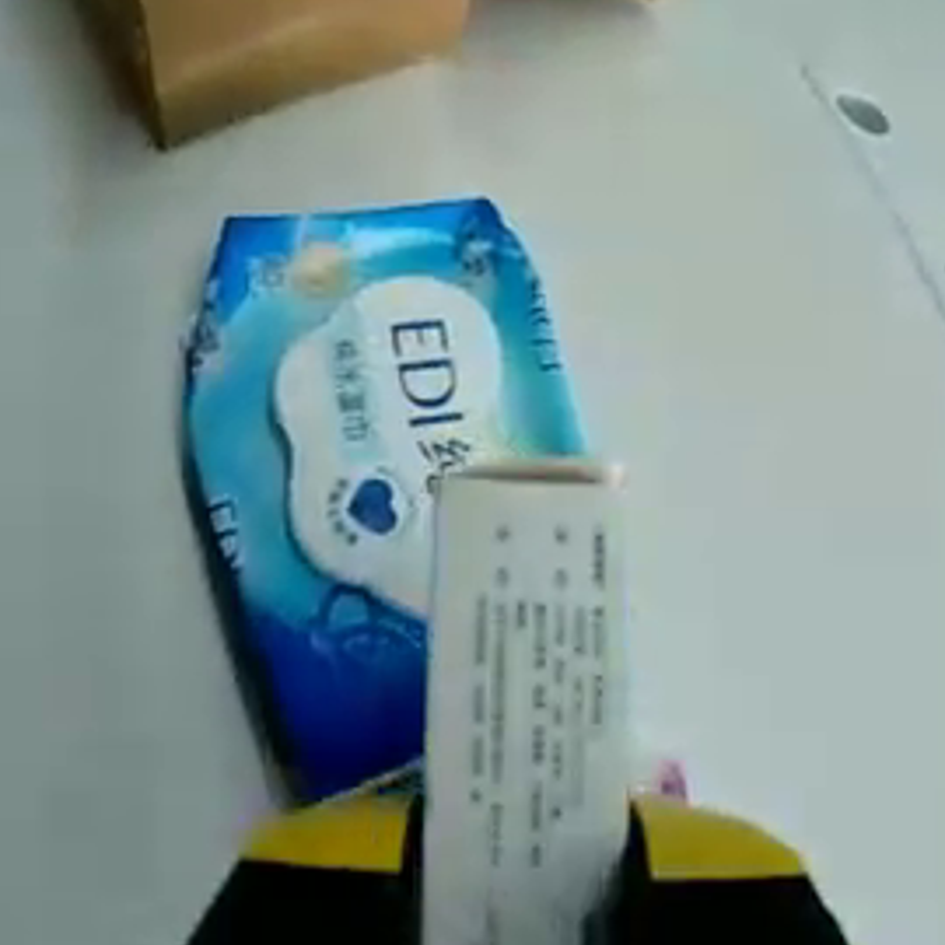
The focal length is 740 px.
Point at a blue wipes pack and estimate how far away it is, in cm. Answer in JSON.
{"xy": [369, 351], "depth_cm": 22.0}
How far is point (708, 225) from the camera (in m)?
0.326
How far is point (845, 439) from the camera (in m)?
0.300
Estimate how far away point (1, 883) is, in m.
0.161
